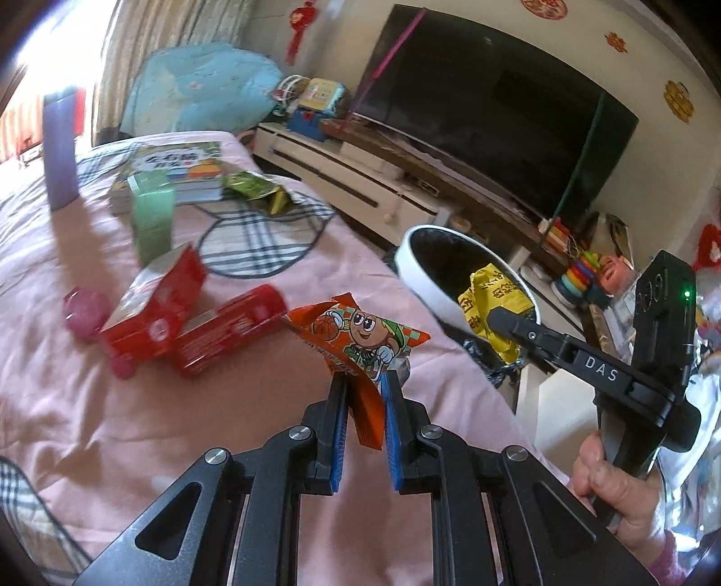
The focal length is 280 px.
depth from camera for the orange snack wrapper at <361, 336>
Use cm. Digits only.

11.7

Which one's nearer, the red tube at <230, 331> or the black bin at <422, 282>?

red tube

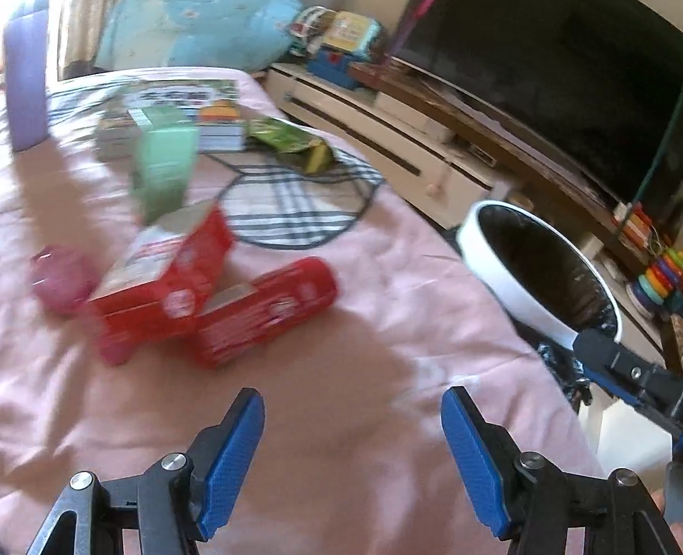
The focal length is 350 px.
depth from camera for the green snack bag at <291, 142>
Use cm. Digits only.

30.6

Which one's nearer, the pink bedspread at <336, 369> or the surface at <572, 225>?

pink bedspread at <336, 369>

